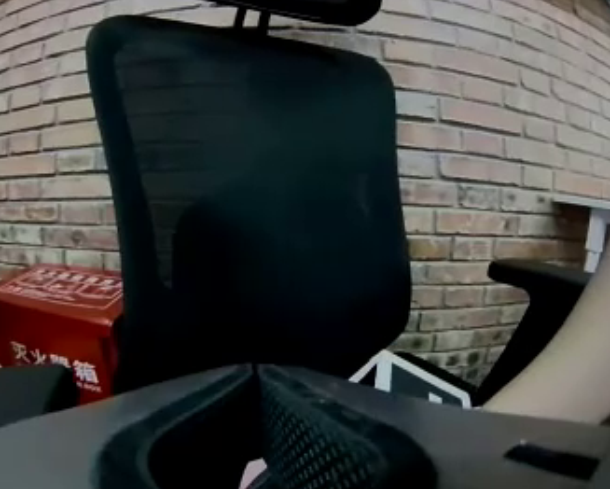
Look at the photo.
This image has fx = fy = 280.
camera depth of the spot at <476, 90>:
566mm
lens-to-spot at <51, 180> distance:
482mm
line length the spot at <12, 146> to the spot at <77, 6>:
378mm
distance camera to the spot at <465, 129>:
586mm
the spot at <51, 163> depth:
471mm
